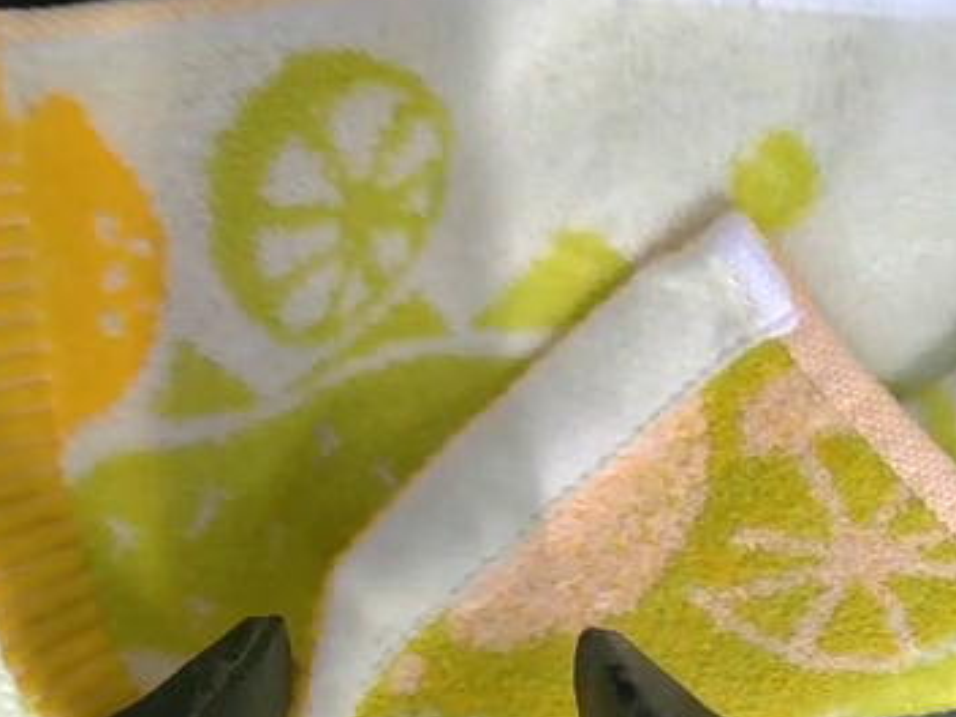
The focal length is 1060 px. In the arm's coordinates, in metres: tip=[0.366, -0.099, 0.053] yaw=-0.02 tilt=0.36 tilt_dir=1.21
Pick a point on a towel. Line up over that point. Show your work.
Towel: pixel (813, 329)
Going straight down, the gripper lands at: (422, 586)
Offset right in the picture ~ 0.058 m
Offset up in the picture ~ 0.037 m
Picture right, in the arm's axes = (cos(yaw), sin(yaw)) = (cos(-0.02), sin(-0.02)) = (1.000, -0.020)
Picture up, in the arm's axes = (-sin(yaw), cos(yaw)) = (0.020, 1.000)
Move = offset right * picture right + offset up * picture up = 0.058 * (1.000, -0.020) + 0.037 * (0.020, 1.000) = (0.059, 0.036) m
New position = tip + move = (0.366, -0.099) + (0.059, 0.036) = (0.425, -0.063) m
Length of the move = sqrt(0.059**2 + 0.036**2) = 0.069 m
Lined up before moving (within 0.02 m)? 0.069 >= 0.02, so no
